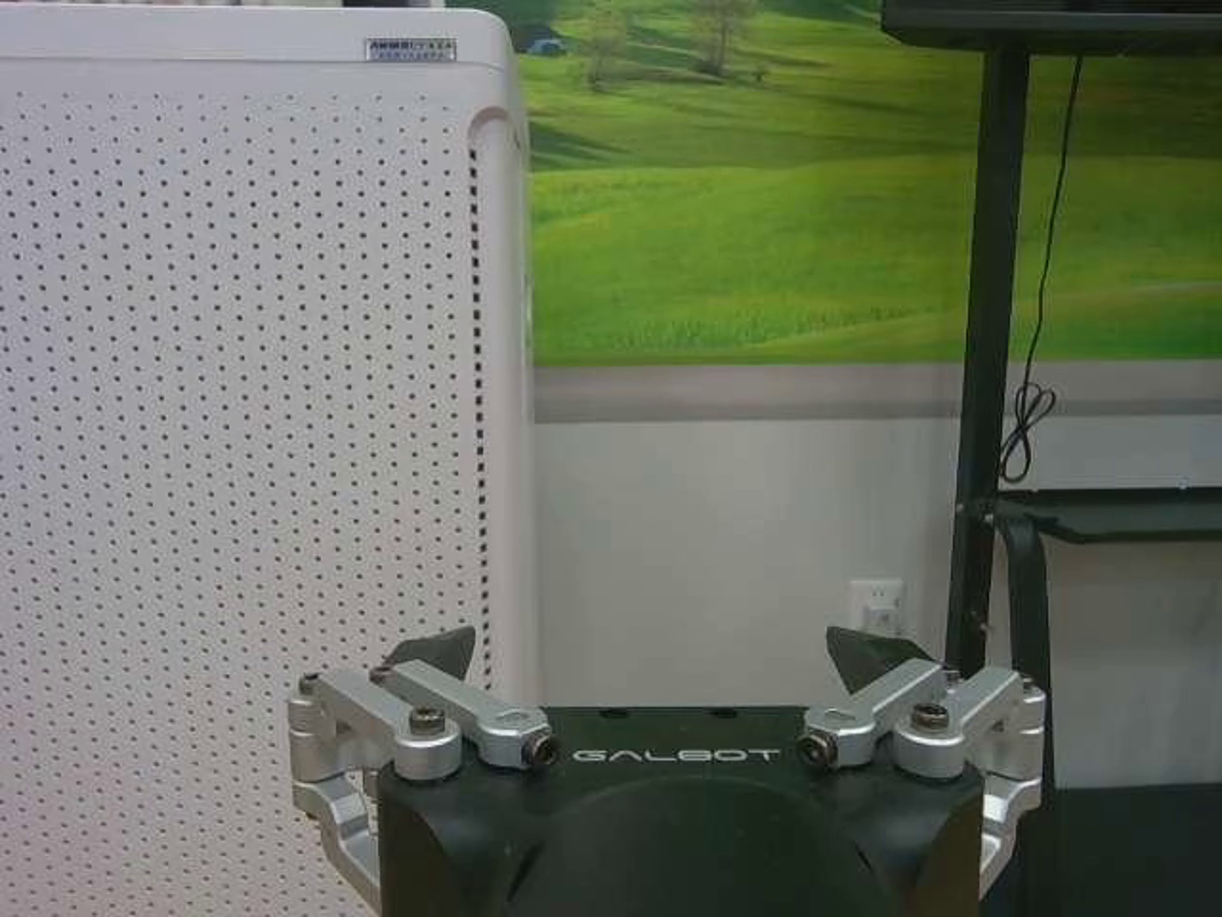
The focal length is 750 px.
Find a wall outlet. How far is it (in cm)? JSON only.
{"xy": [875, 600], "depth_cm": 117.3}
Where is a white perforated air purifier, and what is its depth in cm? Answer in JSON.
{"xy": [264, 440], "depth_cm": 60.2}
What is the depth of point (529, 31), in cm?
104.7
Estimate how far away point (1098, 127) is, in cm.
108.2
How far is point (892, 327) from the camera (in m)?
1.121
